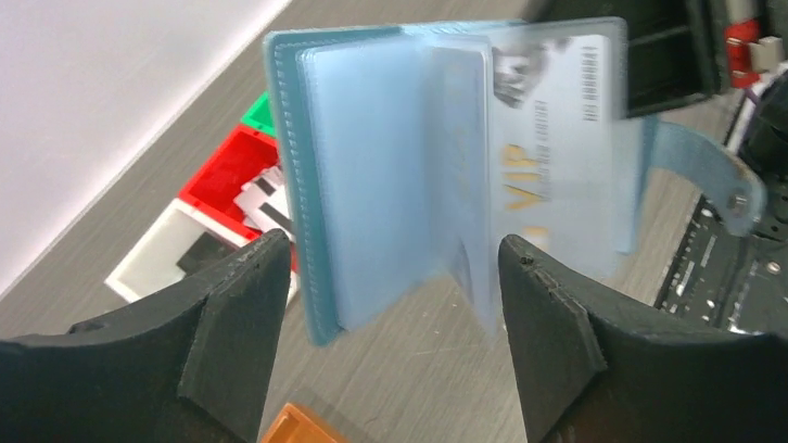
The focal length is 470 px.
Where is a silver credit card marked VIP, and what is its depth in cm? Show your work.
Position in the image: (548, 138)
Edge pixels: (488, 150), (612, 149)
Apparent span = sqrt((612 - 488)**2 + (150 - 149)**2) = 124 px
Real span ~ 4.0 cm
Distance from the camera = focal length * real span / apparent span = 470 * 4.0 / 124 = 15.2 cm
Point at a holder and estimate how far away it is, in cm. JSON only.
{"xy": [375, 160], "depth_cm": 15.2}
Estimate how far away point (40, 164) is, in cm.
62.1
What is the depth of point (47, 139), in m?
0.616
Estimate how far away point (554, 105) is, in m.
0.154
